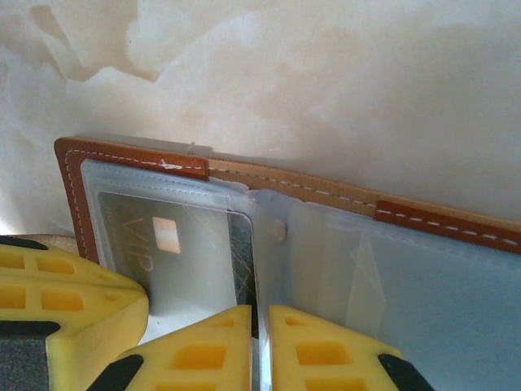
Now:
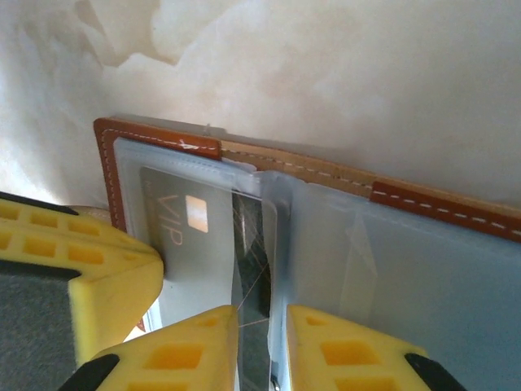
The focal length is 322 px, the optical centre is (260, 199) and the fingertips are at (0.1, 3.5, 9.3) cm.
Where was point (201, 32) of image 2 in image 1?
[185, 48]
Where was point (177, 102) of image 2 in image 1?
[157, 120]
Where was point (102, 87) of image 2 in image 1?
[66, 103]
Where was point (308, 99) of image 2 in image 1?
[304, 121]
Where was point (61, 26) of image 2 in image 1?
[13, 33]
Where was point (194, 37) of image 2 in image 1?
[178, 53]
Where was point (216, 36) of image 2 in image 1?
[203, 52]
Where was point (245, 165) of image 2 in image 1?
[236, 184]
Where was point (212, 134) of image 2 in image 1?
[197, 153]
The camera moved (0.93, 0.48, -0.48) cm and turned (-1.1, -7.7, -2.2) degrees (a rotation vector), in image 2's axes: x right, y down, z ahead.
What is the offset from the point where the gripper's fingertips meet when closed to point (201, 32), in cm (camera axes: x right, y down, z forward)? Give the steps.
Same point in image 1: (185, 48)
Lens distortion: small
Without the rotation = (185, 48) rotated by (1.1, 7.7, 2.2) degrees = (235, 42)
Shift in x = 235 − 201 = 34 px
Pixels from centre = 235 − 260 = -25 px
Depth = (focal length × move right − pixels from centre × move ahead) ÷ shift = (322 × 0.93 − (-25) × (-0.48)) ÷ 34 = (299.46 − 12) ÷ 34 = 287.46 ÷ 34 = 8.5 cm
Right of the camera = (x − centre x) × depth ÷ focal length = (201 − 260) × 8.5 ÷ 322 = -1.6 cm
Down from the camera = (y − centre y) × depth ÷ focal length = (32 − 199) × 8.5 ÷ 322 = -4.4 cm
Offset = (right, down, depth) − fingertips = (-1.6, -4.4, 8.5) − (0.1, 3.5, 9.3) = (-1.7, -7.9, -0.8) cm
Between the fingers? no
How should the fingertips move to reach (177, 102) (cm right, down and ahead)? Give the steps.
Same point in image 1: (157, 120)
Lens distortion: small
Without the rotation = (157, 120) rotated by (1.1, 7.7, 2.2) degrees = (206, 113)
Shift in x = 206 − 177 = 29 px
Pixels from centre = 206 − 260 = -54 px
Depth = (focal length × move right − pixels from centre × move ahead) ÷ shift = (322 × 0.93 − (-54) × (-0.48)) ÷ 29 = (299.46 − 25.92) ÷ 29 = 273.54 ÷ 29 = 9.4 cm
Right of the camera = (x − centre x) × depth ÷ focal length = (177 − 260) × 9.4 ÷ 322 = -2.4 cm
Down from the camera = (y − centre y) × depth ÷ focal length = (102 − 199) × 9.4 ÷ 322 = -2.8 cm
Offset = (right, down, depth) − fingertips = (-2.4, -2.8, 9.4) − (0.1, 3.5, 9.3) = (-2.5, -6.3, 0.1) cm
Between the fingers? no
